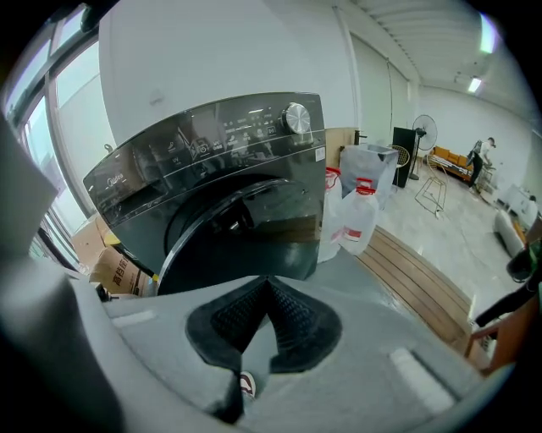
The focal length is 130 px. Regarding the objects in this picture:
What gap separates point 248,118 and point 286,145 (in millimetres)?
96

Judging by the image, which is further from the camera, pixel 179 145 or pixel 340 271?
pixel 340 271

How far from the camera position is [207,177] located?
0.717 feet

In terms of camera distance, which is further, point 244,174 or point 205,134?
point 244,174

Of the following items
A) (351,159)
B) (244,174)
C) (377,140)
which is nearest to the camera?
(244,174)

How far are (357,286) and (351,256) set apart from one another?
0.209 meters

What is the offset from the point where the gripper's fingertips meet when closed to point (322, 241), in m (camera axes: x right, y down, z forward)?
(0.287, 0.094, 0.524)

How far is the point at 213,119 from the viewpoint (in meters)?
0.177

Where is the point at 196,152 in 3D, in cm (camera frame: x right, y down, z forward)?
(-12.4, -10.5, 19.1)

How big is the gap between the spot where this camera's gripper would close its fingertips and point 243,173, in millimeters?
195

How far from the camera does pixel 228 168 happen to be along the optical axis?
227mm

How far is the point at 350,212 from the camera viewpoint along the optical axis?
703 millimetres

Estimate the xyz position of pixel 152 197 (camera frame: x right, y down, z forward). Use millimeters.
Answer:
(-219, -30, 190)

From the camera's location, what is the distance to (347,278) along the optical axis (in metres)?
0.620

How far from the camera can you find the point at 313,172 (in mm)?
322

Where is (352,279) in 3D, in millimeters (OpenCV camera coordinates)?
(485, 383, 609)

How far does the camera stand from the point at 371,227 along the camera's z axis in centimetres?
67.6

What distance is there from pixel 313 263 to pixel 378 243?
728 millimetres

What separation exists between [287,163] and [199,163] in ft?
0.599

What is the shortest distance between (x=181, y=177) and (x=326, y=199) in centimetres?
54.0

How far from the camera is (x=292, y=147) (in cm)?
26.1

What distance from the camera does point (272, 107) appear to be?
204mm

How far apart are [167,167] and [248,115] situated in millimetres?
171

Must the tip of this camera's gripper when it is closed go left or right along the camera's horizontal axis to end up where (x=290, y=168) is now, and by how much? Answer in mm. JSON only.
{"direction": "right", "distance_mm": 58}

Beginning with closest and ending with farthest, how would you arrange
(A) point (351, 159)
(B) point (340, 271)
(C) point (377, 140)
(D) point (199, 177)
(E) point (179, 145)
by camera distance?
1. (E) point (179, 145)
2. (D) point (199, 177)
3. (B) point (340, 271)
4. (A) point (351, 159)
5. (C) point (377, 140)

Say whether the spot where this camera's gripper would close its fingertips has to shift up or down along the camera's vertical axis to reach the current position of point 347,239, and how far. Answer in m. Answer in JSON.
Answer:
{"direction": "down", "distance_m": 0.126}

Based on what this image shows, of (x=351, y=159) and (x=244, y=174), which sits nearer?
(x=244, y=174)
